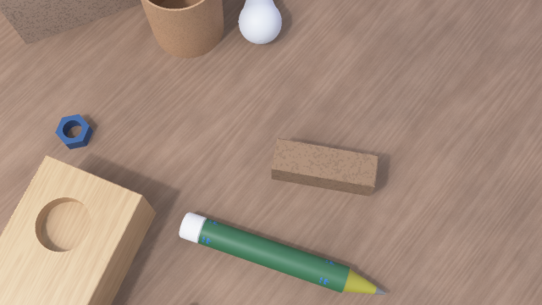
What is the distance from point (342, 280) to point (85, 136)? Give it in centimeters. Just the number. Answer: 18.7
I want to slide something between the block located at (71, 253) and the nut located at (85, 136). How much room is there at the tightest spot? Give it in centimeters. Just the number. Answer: 1.8
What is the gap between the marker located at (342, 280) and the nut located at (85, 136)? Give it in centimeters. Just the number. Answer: 8.4
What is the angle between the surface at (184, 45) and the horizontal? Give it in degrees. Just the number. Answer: 88
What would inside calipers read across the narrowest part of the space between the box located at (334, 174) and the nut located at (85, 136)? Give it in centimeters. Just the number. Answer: 12.2
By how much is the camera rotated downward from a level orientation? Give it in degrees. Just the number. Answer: 71
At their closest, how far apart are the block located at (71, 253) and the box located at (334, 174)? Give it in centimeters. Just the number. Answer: 7.7
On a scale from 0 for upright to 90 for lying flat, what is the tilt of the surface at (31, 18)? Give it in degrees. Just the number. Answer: 0
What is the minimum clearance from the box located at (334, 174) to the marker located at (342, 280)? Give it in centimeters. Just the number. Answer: 3.9
